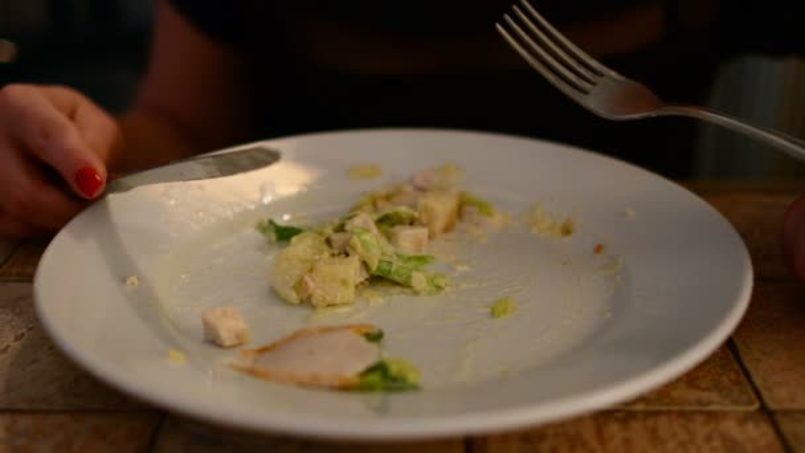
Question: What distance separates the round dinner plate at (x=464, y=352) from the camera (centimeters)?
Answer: I'd say 42.8 centimeters.

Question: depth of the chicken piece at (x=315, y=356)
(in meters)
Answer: Approximately 0.413 meters.

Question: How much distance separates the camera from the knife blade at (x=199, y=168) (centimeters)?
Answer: 51.9 centimeters, roughly.

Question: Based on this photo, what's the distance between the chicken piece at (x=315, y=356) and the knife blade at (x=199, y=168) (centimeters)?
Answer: My estimate is 14.0 centimeters.

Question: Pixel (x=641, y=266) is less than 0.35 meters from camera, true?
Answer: No.

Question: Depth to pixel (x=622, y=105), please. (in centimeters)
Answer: Estimated at 53.2 centimeters.

